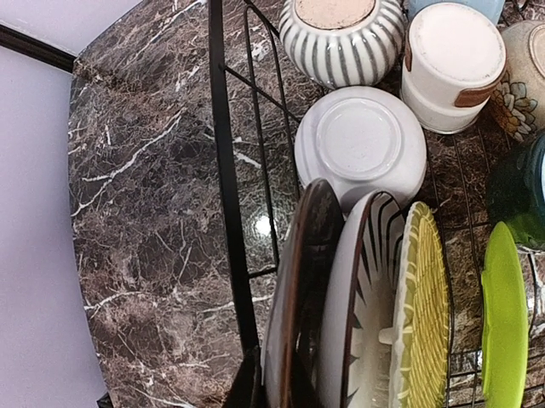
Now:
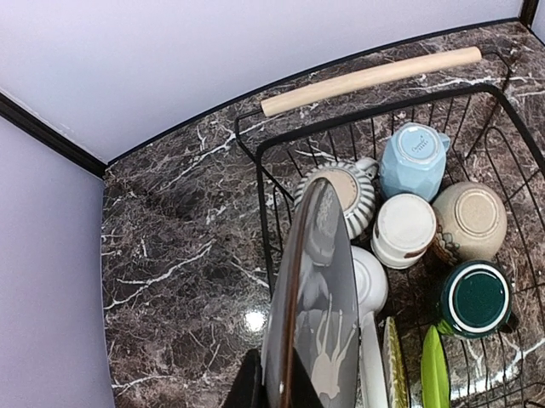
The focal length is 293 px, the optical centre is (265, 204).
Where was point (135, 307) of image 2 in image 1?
[100, 208]
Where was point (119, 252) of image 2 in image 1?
[84, 146]
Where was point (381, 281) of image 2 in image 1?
[419, 144]
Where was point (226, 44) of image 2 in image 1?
out of view
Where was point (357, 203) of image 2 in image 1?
[375, 16]
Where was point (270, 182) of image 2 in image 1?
[255, 27]
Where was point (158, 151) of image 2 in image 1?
[127, 25]
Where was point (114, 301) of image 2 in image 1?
[80, 205]
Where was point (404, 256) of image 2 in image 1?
[456, 100]
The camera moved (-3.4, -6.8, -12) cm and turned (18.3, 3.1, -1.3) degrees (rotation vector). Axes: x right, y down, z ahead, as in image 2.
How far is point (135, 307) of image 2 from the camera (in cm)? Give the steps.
Match in image 1: (100, 208)
Lens distortion: too large to triangulate
Depth by eye ≈ 48.3 cm
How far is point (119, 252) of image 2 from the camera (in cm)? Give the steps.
Match in image 1: (84, 146)
Lens distortion: too large to triangulate
Depth by eye ≈ 54.2 cm
